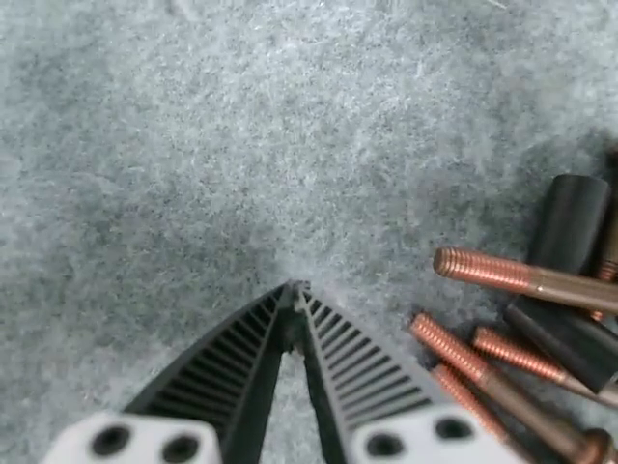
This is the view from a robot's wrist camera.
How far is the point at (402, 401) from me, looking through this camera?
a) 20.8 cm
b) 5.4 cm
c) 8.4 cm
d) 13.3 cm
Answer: c) 8.4 cm
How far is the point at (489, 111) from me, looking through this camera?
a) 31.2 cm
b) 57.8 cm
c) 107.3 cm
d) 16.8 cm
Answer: d) 16.8 cm
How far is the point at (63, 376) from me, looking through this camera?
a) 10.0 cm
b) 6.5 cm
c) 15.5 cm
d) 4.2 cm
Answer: c) 15.5 cm
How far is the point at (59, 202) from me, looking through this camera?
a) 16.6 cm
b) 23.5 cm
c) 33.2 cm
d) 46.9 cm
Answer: a) 16.6 cm
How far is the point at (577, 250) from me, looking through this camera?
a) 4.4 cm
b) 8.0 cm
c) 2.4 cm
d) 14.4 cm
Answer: d) 14.4 cm
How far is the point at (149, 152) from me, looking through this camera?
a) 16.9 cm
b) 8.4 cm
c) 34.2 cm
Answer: a) 16.9 cm
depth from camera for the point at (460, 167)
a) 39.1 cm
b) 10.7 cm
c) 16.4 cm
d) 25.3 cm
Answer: c) 16.4 cm
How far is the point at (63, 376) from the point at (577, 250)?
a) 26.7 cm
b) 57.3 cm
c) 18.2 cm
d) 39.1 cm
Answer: c) 18.2 cm
